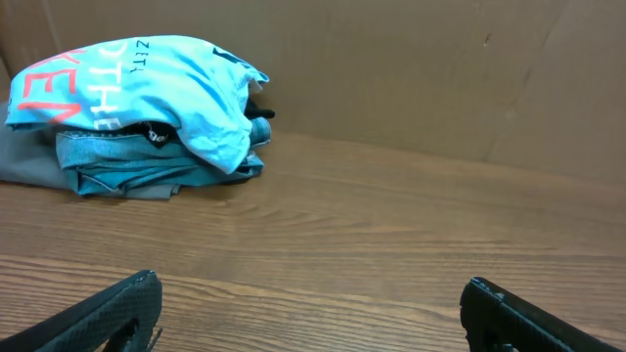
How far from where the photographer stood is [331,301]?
295 mm

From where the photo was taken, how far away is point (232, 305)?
0.27 meters

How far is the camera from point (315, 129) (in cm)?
61.1

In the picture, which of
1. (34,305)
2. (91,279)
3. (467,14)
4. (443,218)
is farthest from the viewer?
(467,14)

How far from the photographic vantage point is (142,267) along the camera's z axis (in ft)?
0.96

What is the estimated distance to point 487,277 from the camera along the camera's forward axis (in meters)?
0.35

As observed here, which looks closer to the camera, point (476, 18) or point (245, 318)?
point (245, 318)

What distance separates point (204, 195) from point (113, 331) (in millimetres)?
341

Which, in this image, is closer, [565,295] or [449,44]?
[565,295]

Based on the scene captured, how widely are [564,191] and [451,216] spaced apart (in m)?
0.30

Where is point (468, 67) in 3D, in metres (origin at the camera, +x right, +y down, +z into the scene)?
(0.268, -0.189, 0.547)

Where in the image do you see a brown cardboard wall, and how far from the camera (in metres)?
(441,67), 0.547 metres

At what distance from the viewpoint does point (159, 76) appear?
347 mm

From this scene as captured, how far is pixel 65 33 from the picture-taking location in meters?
0.53

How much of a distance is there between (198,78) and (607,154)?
771 mm

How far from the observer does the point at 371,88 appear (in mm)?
567

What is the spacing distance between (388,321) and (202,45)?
374 millimetres

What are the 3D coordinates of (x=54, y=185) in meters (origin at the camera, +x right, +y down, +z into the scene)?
(-0.297, 0.010, 0.360)
